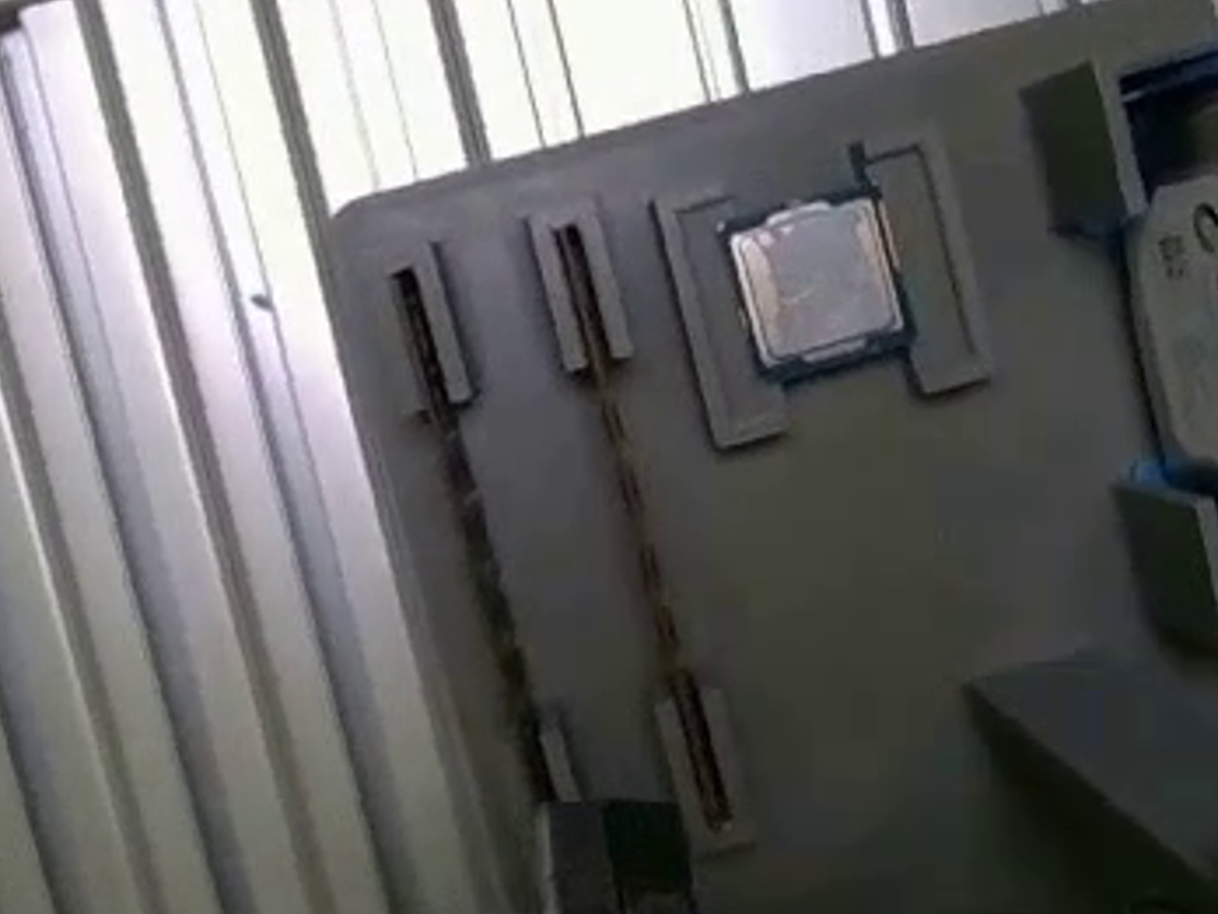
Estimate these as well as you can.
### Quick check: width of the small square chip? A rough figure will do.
3 cm

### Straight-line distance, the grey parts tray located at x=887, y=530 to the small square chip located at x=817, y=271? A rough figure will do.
6 cm

